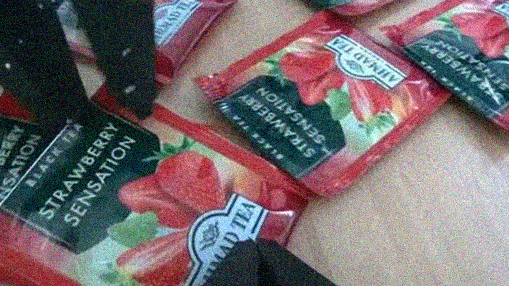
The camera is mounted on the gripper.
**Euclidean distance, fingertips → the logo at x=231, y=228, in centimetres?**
1

